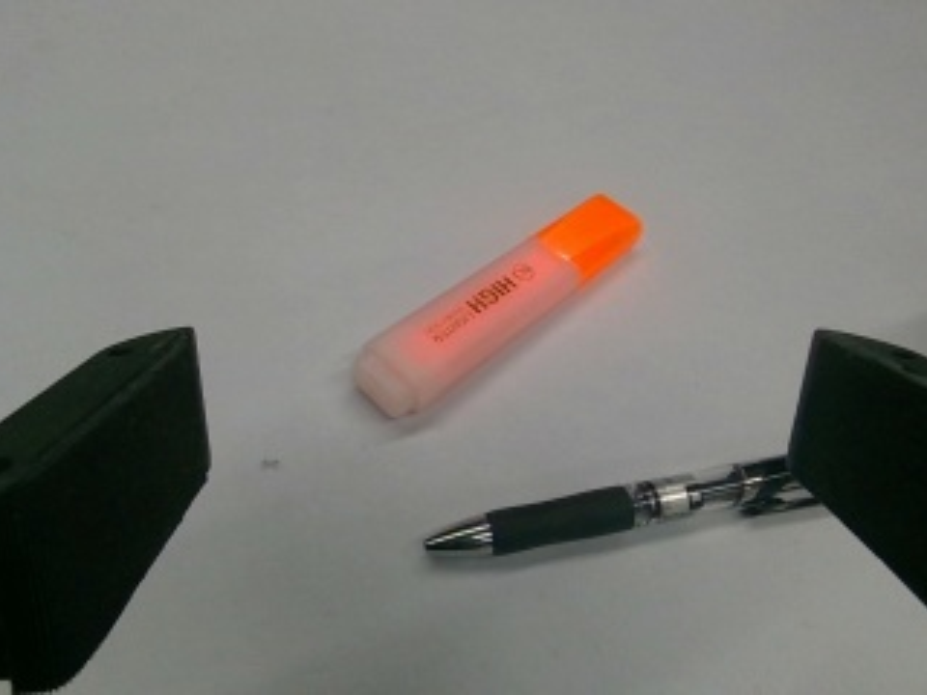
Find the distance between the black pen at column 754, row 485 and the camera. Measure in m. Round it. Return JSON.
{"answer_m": 0.18}

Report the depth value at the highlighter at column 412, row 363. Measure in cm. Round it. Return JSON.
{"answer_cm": 18}

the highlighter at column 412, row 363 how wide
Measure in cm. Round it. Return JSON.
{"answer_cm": 2}

